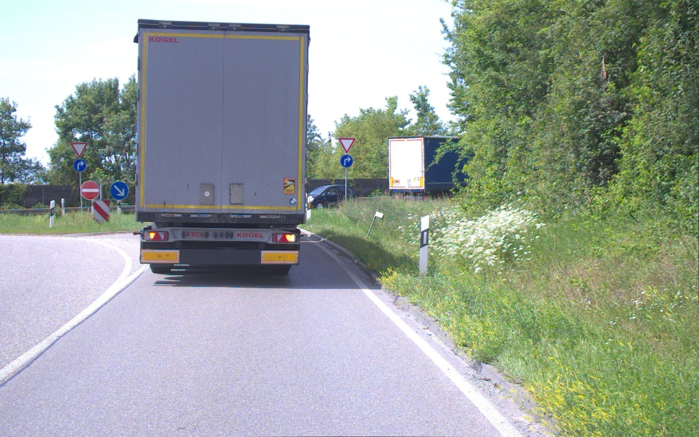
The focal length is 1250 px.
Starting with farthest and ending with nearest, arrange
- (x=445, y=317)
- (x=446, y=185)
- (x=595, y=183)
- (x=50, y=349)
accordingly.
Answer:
(x=446, y=185) > (x=595, y=183) > (x=445, y=317) > (x=50, y=349)

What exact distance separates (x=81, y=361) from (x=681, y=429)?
5948 millimetres

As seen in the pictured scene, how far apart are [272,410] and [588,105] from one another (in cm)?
1563

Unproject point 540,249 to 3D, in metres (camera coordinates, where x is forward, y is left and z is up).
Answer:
(21.16, -3.29, -0.60)

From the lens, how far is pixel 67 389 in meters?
9.48

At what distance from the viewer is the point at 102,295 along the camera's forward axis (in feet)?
56.9

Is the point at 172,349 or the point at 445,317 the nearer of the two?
the point at 172,349

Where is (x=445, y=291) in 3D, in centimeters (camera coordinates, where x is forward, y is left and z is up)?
(1595, -126, -99)

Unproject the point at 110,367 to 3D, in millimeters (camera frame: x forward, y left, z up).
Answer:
(10519, 1998, -1289)

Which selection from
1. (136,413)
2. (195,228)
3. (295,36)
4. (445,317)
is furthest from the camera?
(195,228)

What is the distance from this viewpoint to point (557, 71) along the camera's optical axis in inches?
1139

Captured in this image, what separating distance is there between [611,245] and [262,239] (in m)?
5.26

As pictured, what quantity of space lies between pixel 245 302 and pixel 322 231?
1984 centimetres

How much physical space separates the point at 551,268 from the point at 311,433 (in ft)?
39.6

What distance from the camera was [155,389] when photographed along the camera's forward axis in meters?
9.41

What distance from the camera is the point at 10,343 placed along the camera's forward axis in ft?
39.7

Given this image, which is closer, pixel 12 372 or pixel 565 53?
pixel 12 372

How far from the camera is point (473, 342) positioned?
10.5m

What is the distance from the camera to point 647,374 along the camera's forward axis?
8572mm

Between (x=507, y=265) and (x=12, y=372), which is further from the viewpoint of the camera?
(x=507, y=265)

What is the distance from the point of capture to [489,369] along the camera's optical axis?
1031cm

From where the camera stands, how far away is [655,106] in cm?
1985

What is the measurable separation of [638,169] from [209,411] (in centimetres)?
1313
